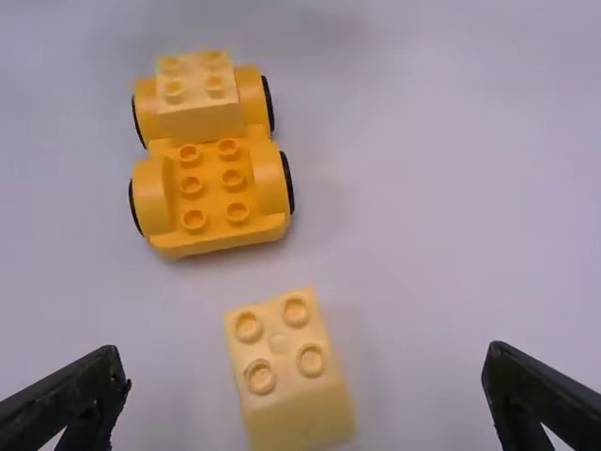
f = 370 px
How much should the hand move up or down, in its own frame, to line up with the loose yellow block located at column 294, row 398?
down by 20mm
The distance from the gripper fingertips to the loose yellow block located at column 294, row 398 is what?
21mm
